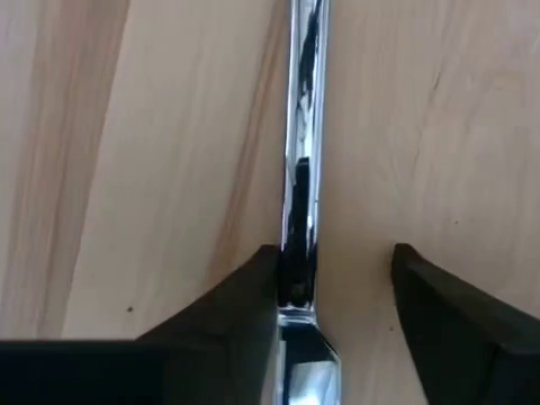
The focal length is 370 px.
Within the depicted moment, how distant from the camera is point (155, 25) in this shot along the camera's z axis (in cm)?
8.9

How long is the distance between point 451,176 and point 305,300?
0.166ft

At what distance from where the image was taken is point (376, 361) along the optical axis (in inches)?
3.89

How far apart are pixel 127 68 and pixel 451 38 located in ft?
0.265

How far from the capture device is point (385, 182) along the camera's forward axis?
9.4cm

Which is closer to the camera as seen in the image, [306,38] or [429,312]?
[429,312]

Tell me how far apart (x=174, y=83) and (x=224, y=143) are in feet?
0.060

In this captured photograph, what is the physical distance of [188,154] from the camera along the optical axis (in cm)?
9.5

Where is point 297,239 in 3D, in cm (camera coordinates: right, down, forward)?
(0.8, 1.0, 9.7)

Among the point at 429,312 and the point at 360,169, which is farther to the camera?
the point at 360,169

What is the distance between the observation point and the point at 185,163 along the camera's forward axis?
0.314ft

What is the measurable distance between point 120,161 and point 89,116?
0.013m

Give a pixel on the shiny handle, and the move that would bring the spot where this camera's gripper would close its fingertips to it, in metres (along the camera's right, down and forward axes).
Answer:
(300,169), offset (-0.011, -0.028, -0.011)

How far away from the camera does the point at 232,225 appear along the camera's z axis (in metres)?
0.098

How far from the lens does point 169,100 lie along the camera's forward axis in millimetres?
91

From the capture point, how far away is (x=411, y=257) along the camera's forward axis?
0.081m

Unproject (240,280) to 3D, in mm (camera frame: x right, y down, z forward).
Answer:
(-6, 15, 71)
